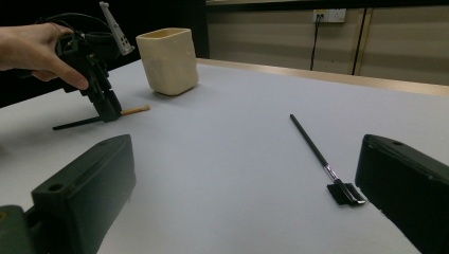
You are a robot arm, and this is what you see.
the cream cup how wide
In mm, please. 100 mm
